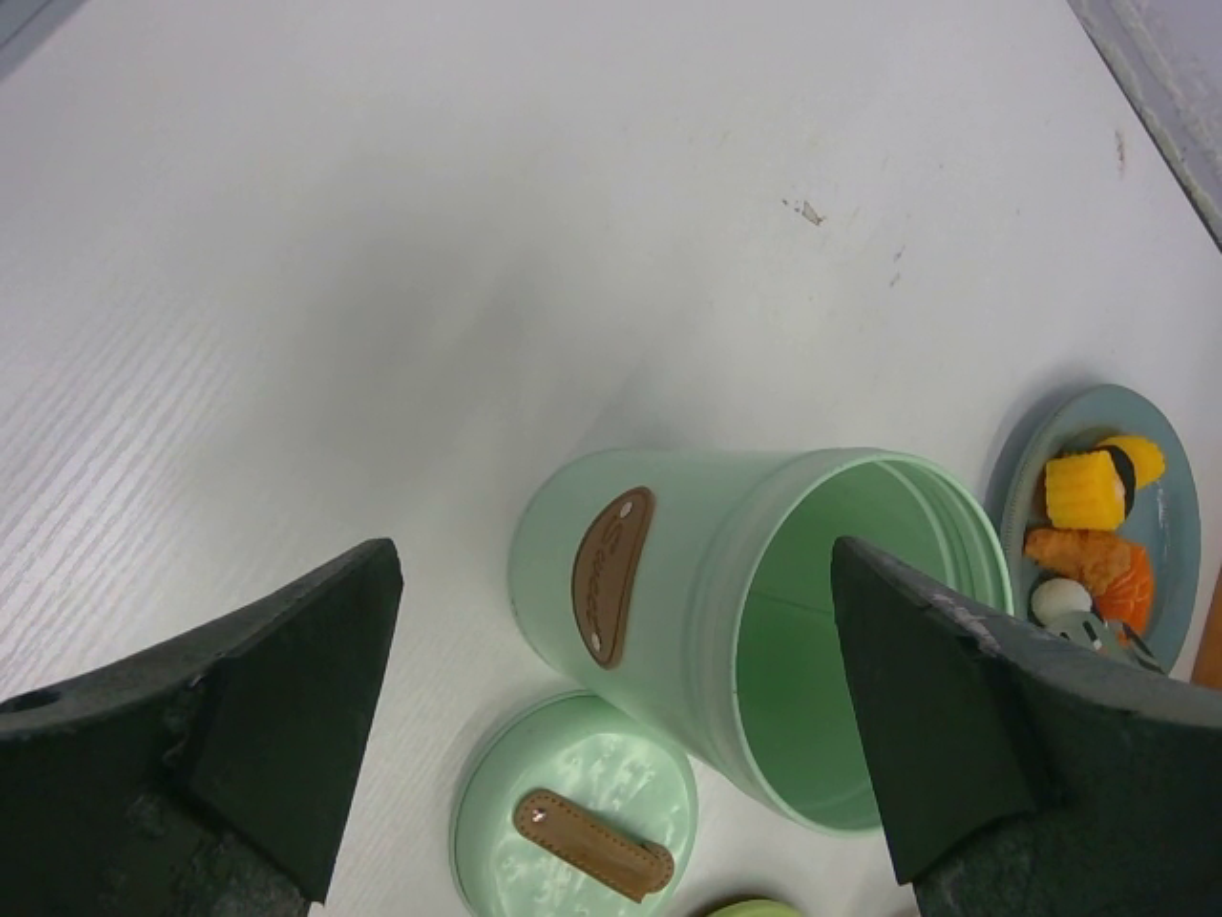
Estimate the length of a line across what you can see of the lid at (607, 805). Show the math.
Actual size: about 10.3 cm
Edges: (459, 805), (695, 805)
Size in pixels = 695 - 459 = 236 px
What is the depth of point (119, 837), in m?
0.067
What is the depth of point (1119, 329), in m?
0.512
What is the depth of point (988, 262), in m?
0.447
